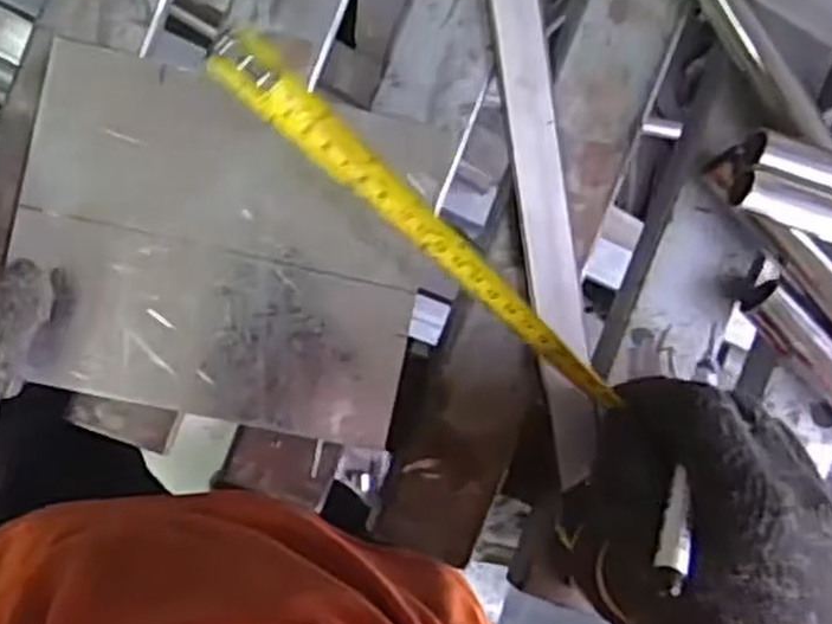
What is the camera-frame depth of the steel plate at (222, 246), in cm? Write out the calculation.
Edge pixels: (18, 183), (440, 278)
True size across the view ≈ 19.8 cm
Size in pixels = sqrt((440 - 18)^2 + (278 - 183)^2) = 433 px
Focal length ≈ 940 px
Distance from the camera = focal length * true size / size in pixels = 940 * 19.8 / 433 = 43.0 cm
